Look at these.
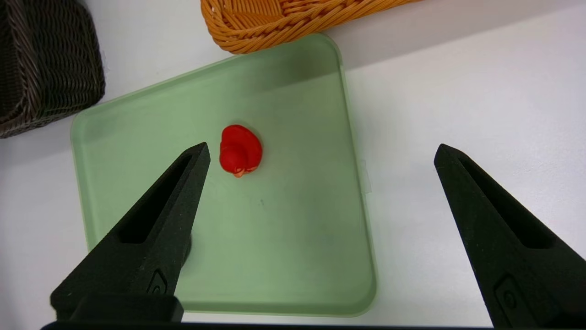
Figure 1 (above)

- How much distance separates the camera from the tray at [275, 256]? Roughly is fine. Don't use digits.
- three hundred fifteen millimetres
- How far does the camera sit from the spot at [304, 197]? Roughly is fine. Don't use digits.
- three hundred one millimetres
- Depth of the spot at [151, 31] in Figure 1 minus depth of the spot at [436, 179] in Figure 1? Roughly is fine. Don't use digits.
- one hundred twelve millimetres
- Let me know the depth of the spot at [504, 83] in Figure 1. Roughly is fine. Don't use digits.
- two hundred thirty-seven millimetres
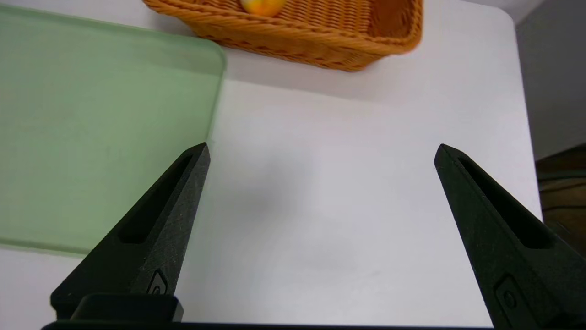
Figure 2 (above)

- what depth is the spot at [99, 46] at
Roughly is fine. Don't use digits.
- three hundred sixty-five millimetres
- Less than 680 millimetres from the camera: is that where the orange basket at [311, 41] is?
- yep
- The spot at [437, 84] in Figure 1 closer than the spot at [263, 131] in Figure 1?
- yep
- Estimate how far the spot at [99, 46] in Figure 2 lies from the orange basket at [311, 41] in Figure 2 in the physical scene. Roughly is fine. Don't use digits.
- two hundred sixty-seven millimetres
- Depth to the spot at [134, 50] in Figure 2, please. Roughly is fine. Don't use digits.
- three hundred sixty-nine millimetres
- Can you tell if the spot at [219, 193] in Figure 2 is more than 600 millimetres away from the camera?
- nope
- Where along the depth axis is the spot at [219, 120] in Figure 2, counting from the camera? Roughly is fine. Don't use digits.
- three hundred fifty-three millimetres
